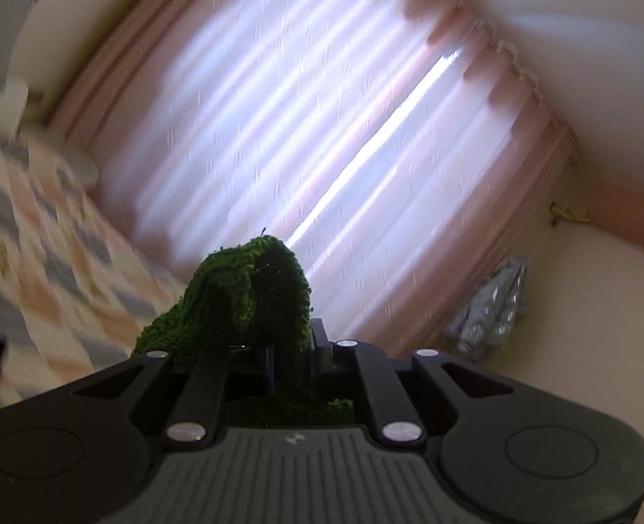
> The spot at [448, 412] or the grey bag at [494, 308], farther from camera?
grey bag at [494, 308]
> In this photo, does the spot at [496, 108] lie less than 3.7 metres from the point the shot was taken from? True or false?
true
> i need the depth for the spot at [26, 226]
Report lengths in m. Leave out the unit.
0.68
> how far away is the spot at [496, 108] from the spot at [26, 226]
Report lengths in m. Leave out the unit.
2.35
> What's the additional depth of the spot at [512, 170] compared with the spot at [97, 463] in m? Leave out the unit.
1.99
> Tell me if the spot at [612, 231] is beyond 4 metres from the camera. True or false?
false
